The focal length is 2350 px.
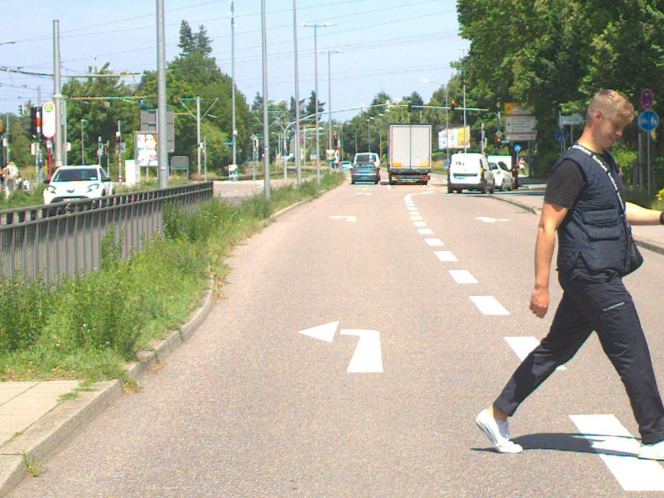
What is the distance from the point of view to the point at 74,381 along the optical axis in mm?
14636

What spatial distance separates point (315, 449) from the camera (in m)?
12.1

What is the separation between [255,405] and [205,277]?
981cm

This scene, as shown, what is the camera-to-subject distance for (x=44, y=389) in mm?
14174

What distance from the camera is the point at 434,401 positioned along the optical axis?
14.4 meters

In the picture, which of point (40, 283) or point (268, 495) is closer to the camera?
point (268, 495)

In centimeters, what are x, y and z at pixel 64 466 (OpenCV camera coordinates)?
(-129, 104, 1137)

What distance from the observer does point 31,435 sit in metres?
11.8

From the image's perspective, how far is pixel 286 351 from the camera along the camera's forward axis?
18202mm

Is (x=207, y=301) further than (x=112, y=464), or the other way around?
(x=207, y=301)

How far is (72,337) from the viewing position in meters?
17.7

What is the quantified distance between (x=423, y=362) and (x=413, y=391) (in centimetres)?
211

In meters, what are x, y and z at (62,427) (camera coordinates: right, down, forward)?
(-1.39, 0.91, 12.18)

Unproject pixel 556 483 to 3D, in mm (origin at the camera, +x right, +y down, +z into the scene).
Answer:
(1035, 1077, 10821)

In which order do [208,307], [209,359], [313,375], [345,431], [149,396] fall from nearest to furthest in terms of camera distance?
[345,431]
[149,396]
[313,375]
[209,359]
[208,307]

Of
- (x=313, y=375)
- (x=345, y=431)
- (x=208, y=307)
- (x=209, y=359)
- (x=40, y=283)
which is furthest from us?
(x=208, y=307)

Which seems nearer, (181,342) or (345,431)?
(345,431)

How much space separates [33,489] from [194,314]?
928 centimetres

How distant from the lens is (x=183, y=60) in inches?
1644

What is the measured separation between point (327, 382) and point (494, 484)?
4.90 metres

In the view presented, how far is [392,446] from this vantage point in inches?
480

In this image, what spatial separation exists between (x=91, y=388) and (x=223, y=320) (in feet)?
22.8

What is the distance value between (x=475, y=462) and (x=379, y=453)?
0.53 m
